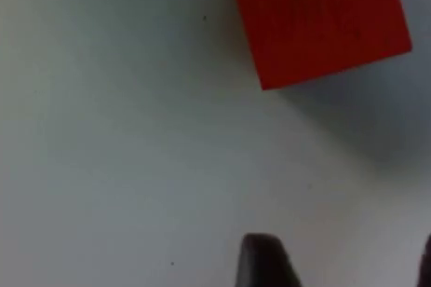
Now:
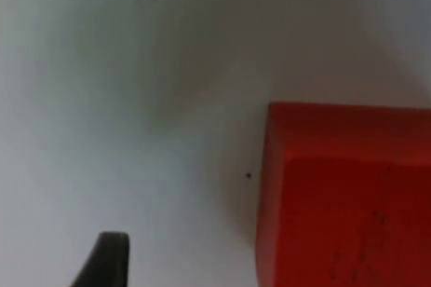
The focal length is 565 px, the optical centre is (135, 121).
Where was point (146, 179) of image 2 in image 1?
[142, 50]
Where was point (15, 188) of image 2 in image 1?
[57, 86]
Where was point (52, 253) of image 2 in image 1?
[93, 126]
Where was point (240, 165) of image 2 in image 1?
[201, 19]
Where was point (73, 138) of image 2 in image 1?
[86, 37]
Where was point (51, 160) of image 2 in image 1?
[76, 57]
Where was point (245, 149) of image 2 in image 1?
[201, 7]
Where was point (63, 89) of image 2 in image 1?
[73, 5]
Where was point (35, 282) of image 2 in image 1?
[86, 152]
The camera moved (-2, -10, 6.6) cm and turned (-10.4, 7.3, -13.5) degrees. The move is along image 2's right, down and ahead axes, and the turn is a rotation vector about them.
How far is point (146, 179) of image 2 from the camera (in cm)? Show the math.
Match in image 1: (142, 50)
Lens distortion: small
Without the rotation = (142, 50) rotated by (10.4, -7.3, 13.5) degrees = (99, -62)
Parallax in y = -62 - 179 = -241 px
Pixels from centre = -62 - 121 = -183 px
Depth = (focal length * move down - pixels from centre * move ahead) / parallax = (565 * (-10) - (-183) * 6.6) / (-241) = (-5650 - (-1207.8)) / (-241) = -4442.2 / (-241) = 18.4 cm
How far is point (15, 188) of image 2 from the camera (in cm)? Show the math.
Match in image 1: (57, 86)
Lens distortion: small
Without the rotation = (57, 86) rotated by (10.4, -7.3, 13.5) degrees = (2, -48)
Parallax in y = -48 - 188 = -236 px
Pixels from centre = -48 - 121 = -169 px
Depth = (focal length * move down - pixels from centre * move ahead) / parallax = (565 * (-10) - (-169) * 6.6) / (-236) = (-5650 - (-1115.4)) / (-236) = -4534.6 / (-236) = 19.2 cm
